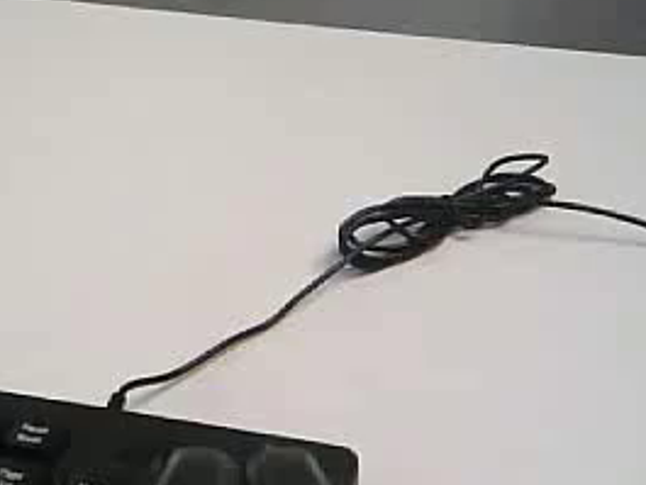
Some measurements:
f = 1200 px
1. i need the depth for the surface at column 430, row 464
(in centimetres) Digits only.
37.9
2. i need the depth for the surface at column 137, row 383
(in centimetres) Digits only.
39.7
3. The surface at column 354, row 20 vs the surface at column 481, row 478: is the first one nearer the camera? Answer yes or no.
No
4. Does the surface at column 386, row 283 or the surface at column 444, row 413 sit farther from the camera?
surface at column 386, row 283
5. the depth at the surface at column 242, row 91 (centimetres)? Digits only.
59.5
